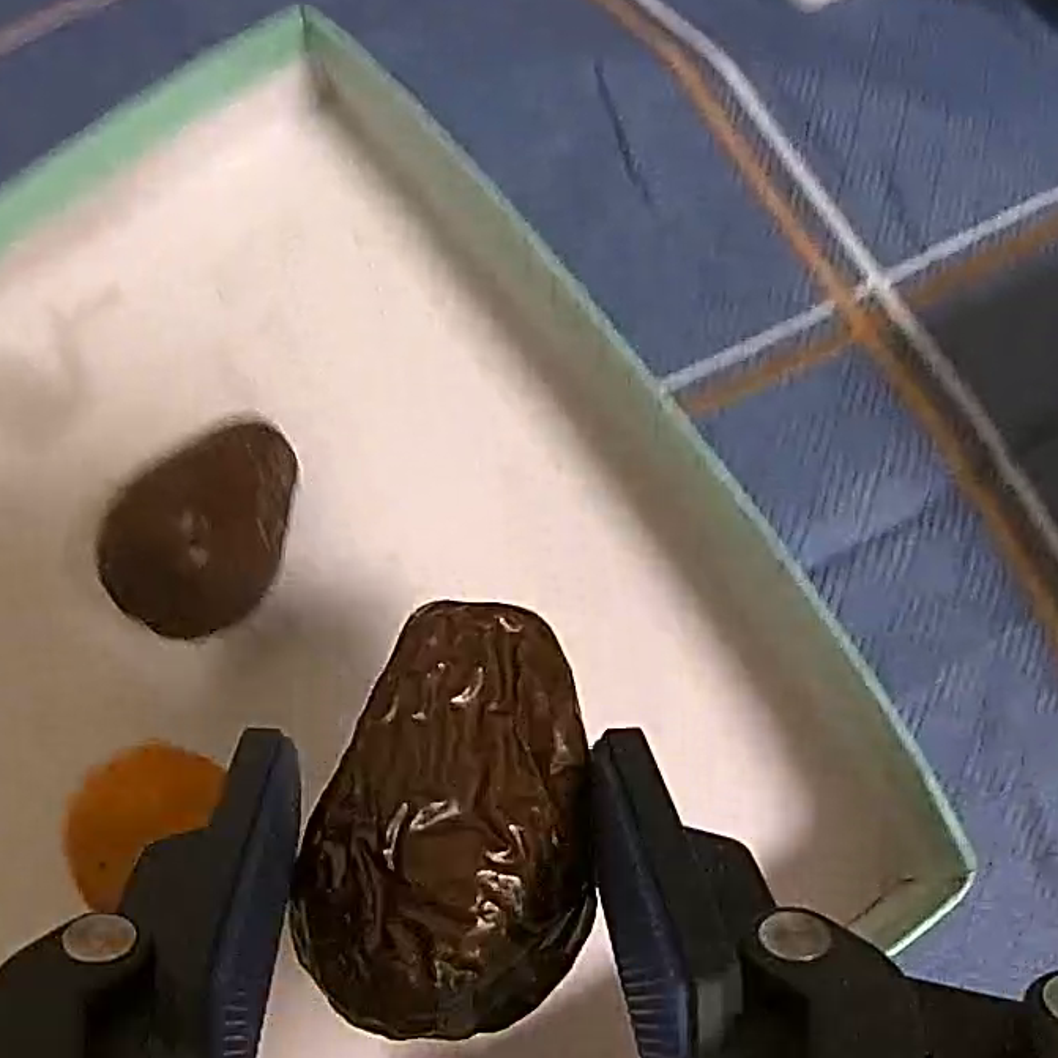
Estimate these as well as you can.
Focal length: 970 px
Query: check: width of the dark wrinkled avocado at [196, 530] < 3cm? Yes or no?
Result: No
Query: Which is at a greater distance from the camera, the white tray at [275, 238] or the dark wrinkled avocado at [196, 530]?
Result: It would be the white tray.
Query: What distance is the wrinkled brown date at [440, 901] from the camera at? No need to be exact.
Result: Roughly 9cm from the viewpoint.
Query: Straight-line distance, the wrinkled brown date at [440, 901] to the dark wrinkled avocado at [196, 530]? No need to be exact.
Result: Straight line: 9cm.
